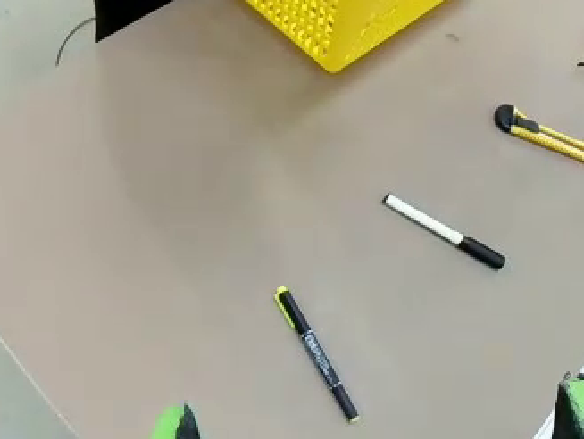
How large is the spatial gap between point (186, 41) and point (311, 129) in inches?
6.75

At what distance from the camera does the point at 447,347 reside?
0.58 meters

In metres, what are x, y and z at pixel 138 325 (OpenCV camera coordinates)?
(-0.132, 0.091, 0.541)

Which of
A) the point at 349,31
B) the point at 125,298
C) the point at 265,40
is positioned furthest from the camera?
the point at 265,40

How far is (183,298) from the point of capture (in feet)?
1.83

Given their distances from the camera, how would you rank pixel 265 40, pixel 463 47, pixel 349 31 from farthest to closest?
pixel 463 47 > pixel 265 40 > pixel 349 31

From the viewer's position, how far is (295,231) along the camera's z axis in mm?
607

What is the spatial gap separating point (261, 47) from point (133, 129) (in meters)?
0.18

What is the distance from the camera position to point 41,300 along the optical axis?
1.756 feet

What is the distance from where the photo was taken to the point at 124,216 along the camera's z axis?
58.4 cm

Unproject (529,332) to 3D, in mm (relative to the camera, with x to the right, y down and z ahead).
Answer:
(232, 113, 600)

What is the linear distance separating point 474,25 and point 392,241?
34.1 cm

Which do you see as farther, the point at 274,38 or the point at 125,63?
the point at 274,38

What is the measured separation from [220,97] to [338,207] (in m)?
0.17

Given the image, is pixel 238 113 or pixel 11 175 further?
pixel 238 113

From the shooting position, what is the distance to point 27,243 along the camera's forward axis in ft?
1.82

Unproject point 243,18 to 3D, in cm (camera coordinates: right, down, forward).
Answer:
(-5.7, -22.9, 71.3)

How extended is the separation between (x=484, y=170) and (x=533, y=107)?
0.13m

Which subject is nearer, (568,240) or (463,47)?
(568,240)

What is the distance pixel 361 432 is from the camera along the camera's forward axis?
1.742 feet

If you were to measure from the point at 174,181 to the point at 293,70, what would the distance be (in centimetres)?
18.9

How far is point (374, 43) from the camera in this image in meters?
0.70

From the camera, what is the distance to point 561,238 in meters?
0.66
